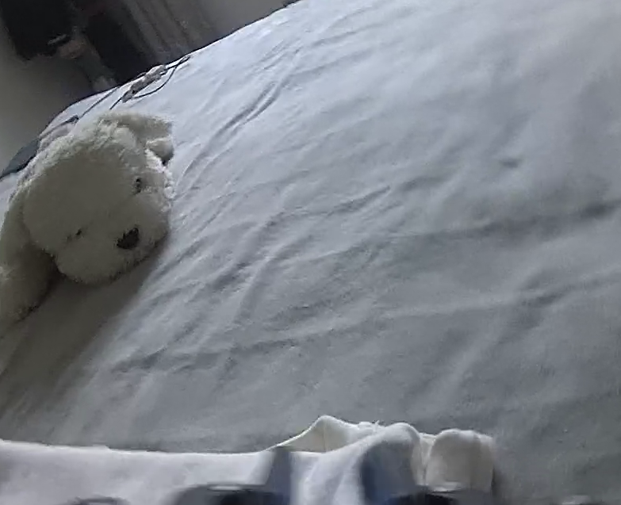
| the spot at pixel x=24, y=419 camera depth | 35.3 cm. |
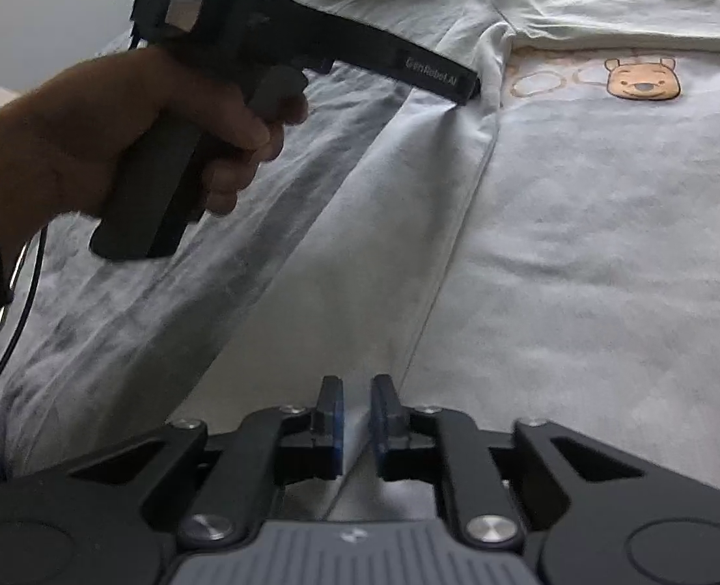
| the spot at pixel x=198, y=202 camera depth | 22.5 cm. |
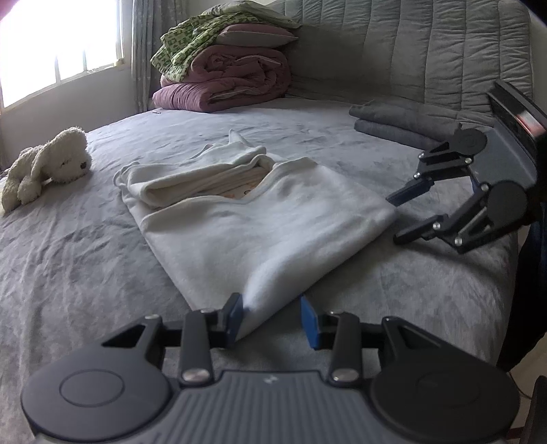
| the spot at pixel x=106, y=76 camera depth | 164.5 cm. |
